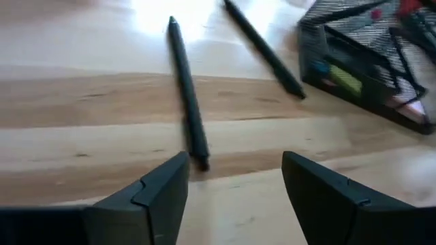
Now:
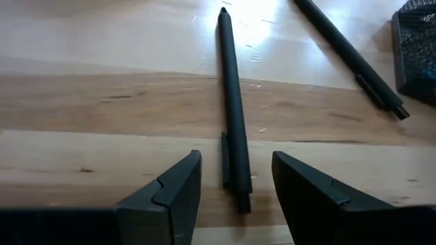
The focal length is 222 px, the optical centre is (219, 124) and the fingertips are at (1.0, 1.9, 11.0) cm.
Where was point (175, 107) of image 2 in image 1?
[142, 101]
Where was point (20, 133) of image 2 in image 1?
[16, 130]
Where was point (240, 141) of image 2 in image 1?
[197, 123]
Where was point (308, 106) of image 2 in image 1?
[241, 94]
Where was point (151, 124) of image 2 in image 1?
[126, 115]
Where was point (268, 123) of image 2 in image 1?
[214, 108]
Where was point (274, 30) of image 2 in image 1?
[212, 34]
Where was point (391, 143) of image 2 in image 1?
[296, 117]
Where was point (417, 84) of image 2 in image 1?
[311, 75]
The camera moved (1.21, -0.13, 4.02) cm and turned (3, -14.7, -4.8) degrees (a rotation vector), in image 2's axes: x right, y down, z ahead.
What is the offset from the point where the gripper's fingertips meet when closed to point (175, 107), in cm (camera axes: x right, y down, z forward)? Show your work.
Same point in image 1: (142, 101)
Lens distortion: small
Corrected for the turn = (142, 101) rotated by (-3, 14.7, 4.8) degrees = (204, 110)
Parallax in x = 204 − 175 = 29 px
Pixels from centre = 204 − 219 = -15 px
Depth = (focal length × move right − pixels from centre × move ahead) / parallax = (222 × 1.21 − (-15) × 4.02) / 29 = (268.62 − (-60.3)) / 29 = 328.92 / 29 = 11.3 cm
Right of the camera = (x − centre x) × depth / focal length = (175 − 219) × 11.3 / 222 = -2.2 cm
Down from the camera = (y − centre y) × depth / focal length = (107 − 124) × 11.3 / 222 = -0.9 cm
From the fingertips = (right, down, depth) − fingertips = (-2.2, -0.9, 11.3) − (1.0, 1.9, 11.0) = (-3.2, -2.8, 0.3) cm
Between the fingers? no
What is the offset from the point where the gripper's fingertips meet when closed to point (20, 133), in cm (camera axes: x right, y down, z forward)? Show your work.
Same point in image 1: (16, 130)
Lens distortion: small
Corrected for the turn = (16, 130) rotated by (-3, 14.7, 4.8) degrees = (102, 128)
Parallax in x = 102 − 20 = 82 px
Pixels from centre = 102 − 219 = -117 px
Depth = (focal length × move right − pixels from centre × move ahead) / parallax = (222 × 1.21 − (-117) × 4.02) / 82 = (268.62 − (-470.34)) / 82 = 738.96 / 82 = 9.0 cm
Right of the camera = (x − centre x) × depth / focal length = (20 − 219) × 9.0 / 222 = -8.1 cm
Down from the camera = (y − centre y) × depth / focal length = (133 − 124) × 9.0 / 222 = 0.4 cm
From the fingertips = (right, down, depth) − fingertips = (-8.1, 0.4, 9.0) − (1.0, 1.9, 11.0) = (-9.1, -1.5, -2.0) cm
Between the fingers? no
